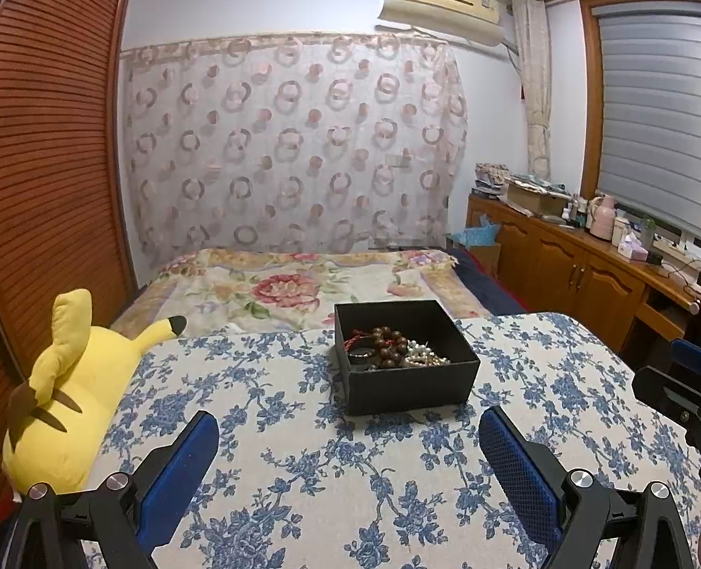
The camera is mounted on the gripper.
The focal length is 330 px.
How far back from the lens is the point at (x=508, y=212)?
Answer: Maybe 184.8 centimetres.
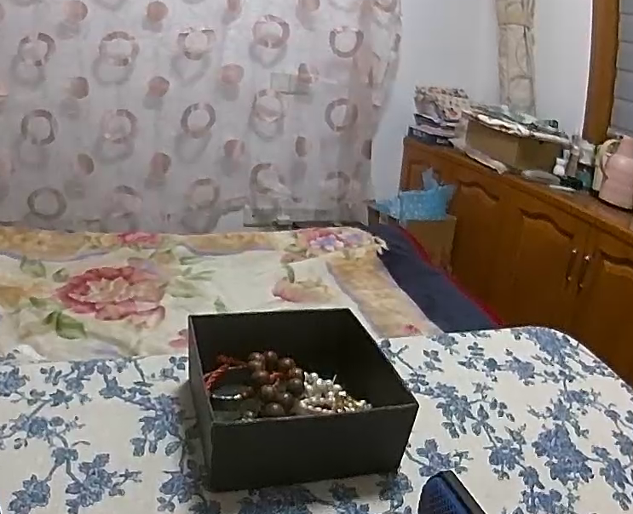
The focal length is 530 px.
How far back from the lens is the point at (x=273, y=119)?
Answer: Maybe 218.1 centimetres.
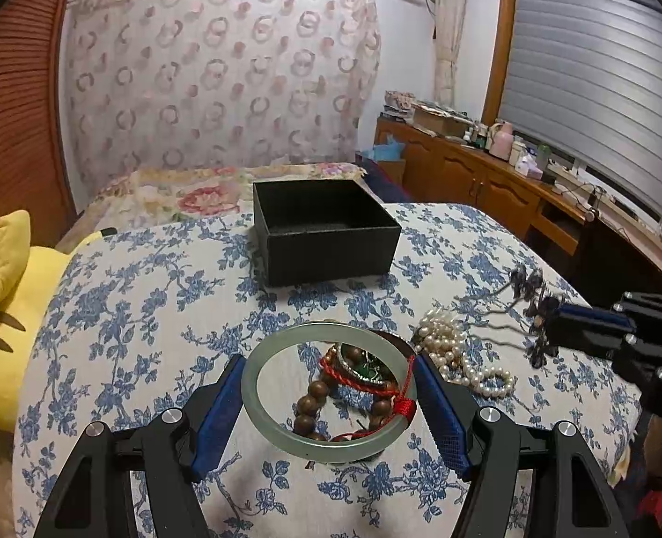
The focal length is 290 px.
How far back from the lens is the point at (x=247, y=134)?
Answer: Maybe 186.0 centimetres.
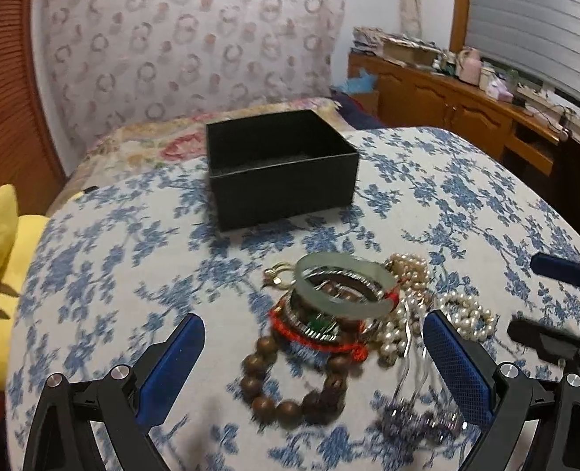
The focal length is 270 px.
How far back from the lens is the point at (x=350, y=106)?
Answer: Maybe 127.9 centimetres.
